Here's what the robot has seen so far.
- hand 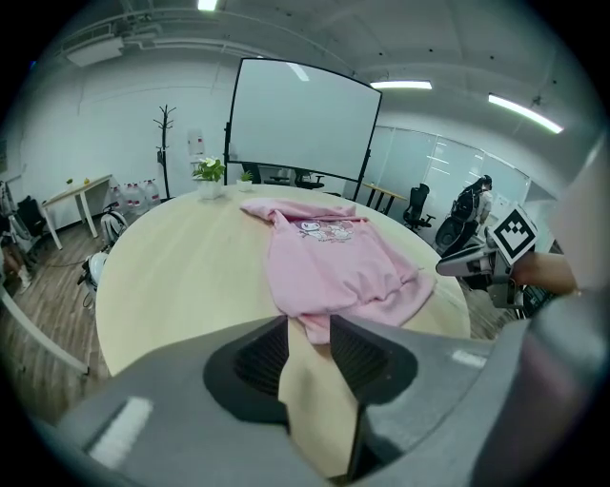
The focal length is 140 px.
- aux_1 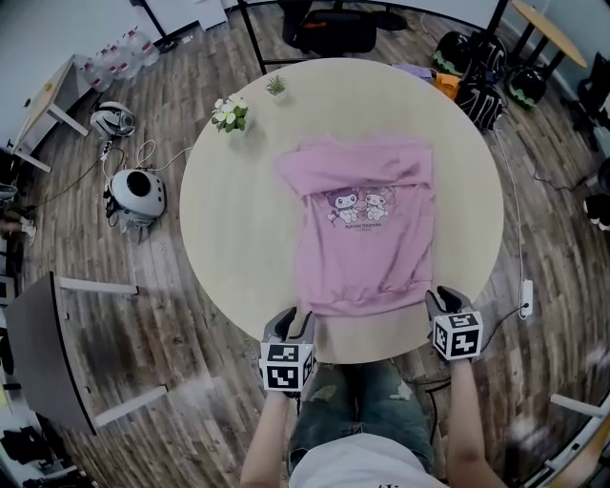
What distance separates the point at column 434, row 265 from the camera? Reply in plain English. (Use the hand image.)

Maybe 346 mm.

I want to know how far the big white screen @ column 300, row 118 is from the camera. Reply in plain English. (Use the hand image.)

Roughly 906 mm from the viewpoint.

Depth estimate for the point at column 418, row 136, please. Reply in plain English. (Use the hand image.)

Roughly 2323 mm.

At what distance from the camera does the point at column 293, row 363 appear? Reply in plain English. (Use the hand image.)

Maybe 114 mm.

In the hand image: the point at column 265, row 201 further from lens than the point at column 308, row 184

No

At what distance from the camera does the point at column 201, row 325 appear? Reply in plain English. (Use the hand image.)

Around 121 mm.

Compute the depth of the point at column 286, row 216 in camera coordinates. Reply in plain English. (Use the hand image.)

Around 365 mm.

